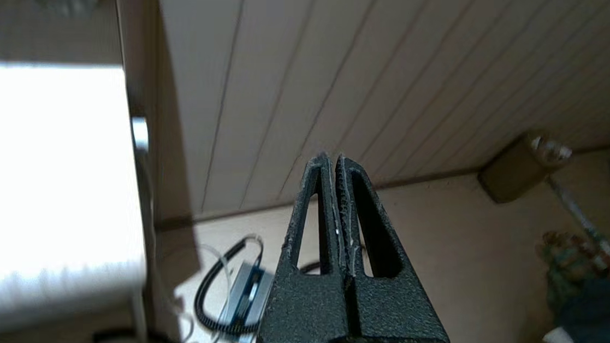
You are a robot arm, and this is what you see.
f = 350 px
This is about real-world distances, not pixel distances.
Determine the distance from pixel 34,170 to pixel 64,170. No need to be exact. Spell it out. two centimetres
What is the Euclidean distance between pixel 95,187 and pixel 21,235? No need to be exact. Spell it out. six centimetres
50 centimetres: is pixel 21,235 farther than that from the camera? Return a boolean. false
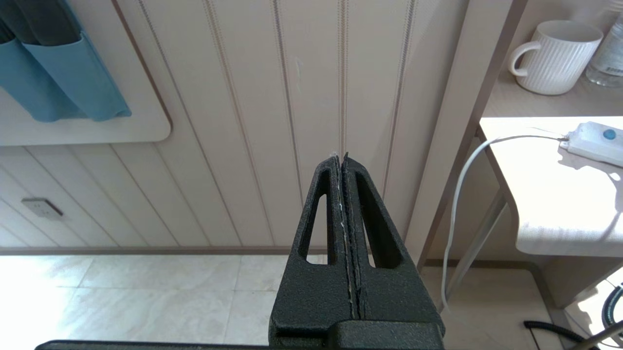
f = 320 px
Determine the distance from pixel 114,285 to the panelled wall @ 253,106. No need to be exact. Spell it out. eighty-six centimetres
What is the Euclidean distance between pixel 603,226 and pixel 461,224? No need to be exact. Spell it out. fifty-eight centimetres
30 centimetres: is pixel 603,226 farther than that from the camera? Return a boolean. true
